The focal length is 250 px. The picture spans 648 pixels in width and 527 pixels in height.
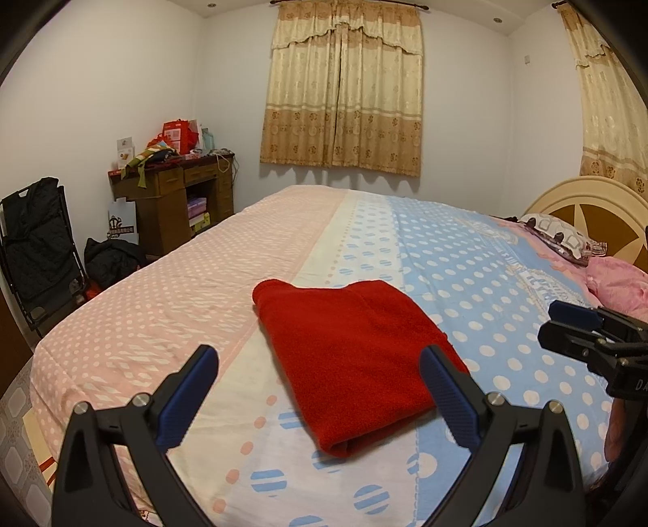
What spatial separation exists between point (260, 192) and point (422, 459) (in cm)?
256.7

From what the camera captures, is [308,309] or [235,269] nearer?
[308,309]

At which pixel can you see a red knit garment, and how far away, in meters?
(352, 353), 0.241 meters

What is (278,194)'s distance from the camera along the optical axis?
47.47 inches

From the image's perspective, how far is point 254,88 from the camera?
6.222 feet

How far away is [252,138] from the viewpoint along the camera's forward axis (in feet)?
7.070

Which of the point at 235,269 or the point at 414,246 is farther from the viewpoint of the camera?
the point at 414,246

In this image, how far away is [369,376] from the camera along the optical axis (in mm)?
214

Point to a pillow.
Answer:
[558, 239]

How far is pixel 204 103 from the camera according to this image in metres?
2.006

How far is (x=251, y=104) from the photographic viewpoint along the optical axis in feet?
6.506

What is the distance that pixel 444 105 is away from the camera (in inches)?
65.88

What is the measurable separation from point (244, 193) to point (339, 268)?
2.244 metres

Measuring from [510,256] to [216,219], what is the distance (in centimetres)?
231.5

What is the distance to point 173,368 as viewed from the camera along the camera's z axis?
9.76 inches

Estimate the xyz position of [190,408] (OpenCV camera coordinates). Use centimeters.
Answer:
(-4.8, 5.0, 7.5)

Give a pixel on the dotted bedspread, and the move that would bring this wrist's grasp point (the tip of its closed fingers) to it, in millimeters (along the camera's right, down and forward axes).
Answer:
[465,275], offset (377, -37, 418)

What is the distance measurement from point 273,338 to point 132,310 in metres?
0.261

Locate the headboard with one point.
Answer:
(595, 206)

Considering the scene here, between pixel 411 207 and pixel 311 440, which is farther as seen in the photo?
pixel 411 207

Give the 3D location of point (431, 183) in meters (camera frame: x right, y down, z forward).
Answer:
(1.099, -0.895, 2.066)
